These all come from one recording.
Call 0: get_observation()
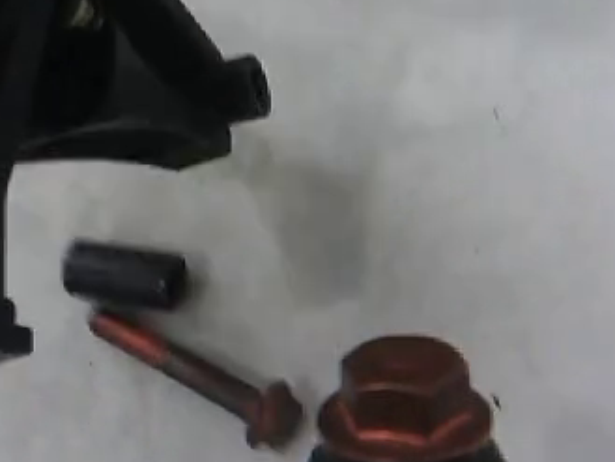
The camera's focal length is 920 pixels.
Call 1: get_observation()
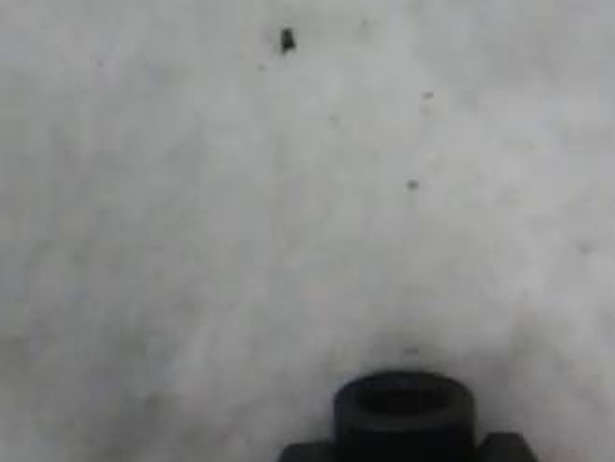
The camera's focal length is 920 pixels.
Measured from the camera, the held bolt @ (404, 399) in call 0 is 9.7 centimetres away.
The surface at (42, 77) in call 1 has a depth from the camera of 11.7 centimetres.
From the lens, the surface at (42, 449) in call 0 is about 29.5 centimetres away.
